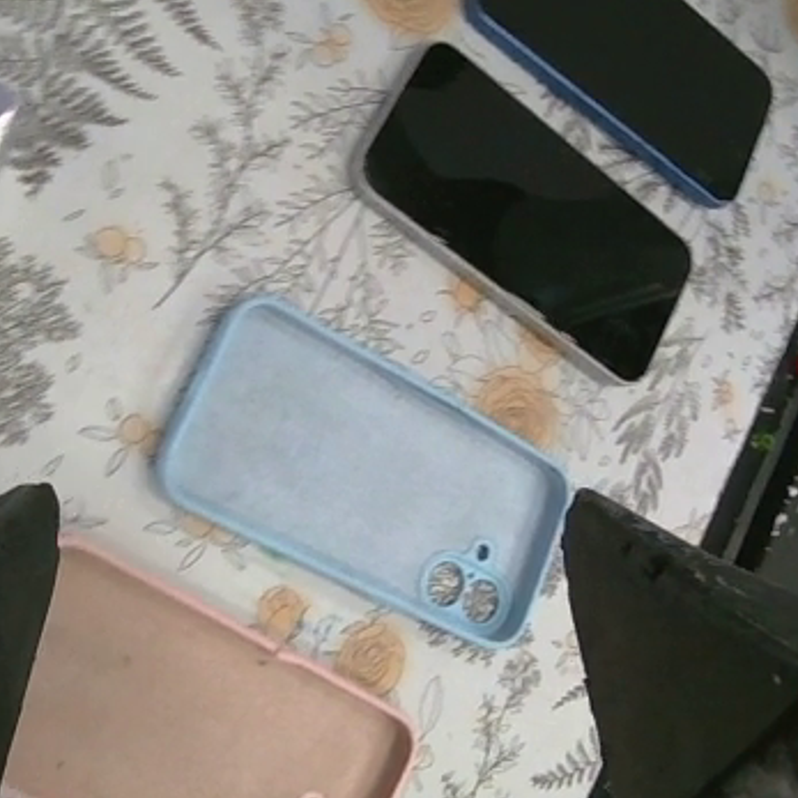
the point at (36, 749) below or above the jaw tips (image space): below
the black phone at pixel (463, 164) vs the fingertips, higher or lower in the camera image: higher
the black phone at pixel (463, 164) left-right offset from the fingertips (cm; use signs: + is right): +5.5
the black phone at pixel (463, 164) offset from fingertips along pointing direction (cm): 19.8
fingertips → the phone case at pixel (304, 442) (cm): 16.3
